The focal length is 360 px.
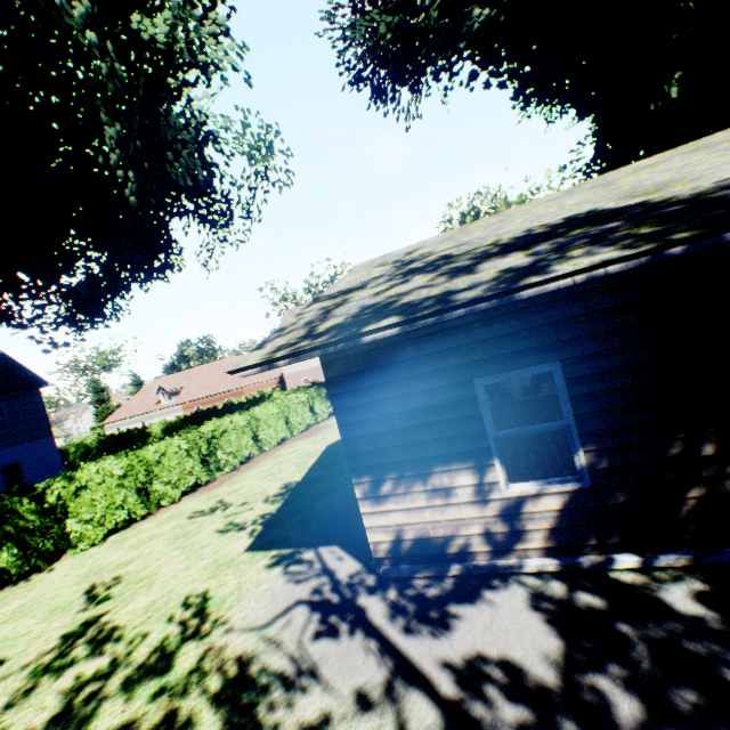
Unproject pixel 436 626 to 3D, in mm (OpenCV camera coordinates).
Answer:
(851, 3124, 4355)

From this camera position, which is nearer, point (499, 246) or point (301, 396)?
point (499, 246)

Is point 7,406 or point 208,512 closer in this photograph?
point 208,512

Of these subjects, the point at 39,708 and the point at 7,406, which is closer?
the point at 39,708

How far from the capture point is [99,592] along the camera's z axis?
761 centimetres

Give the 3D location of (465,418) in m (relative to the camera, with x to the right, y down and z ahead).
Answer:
(1.35, 0.71, 4.88)

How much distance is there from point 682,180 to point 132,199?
1208 cm

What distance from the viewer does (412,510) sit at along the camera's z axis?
5.28 metres

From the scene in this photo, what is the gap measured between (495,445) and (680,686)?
2574 millimetres

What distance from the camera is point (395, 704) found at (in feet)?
11.6

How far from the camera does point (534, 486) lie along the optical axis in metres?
4.73

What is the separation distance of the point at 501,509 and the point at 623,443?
1684 millimetres

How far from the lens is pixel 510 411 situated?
1282cm

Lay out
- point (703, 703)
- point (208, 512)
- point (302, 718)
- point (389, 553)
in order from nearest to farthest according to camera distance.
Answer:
1. point (703, 703)
2. point (302, 718)
3. point (389, 553)
4. point (208, 512)

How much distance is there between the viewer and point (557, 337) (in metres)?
4.42

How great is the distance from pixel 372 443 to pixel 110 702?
180 inches

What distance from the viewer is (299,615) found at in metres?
5.22

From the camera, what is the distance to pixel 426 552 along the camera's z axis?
5281 mm

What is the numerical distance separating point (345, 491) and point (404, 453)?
5041 millimetres

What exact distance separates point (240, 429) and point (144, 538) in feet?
21.0

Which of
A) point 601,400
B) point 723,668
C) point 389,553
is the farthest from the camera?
point 389,553

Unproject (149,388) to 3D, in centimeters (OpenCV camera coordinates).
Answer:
(-3174, 345, 5388)

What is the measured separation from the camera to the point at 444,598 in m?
4.79
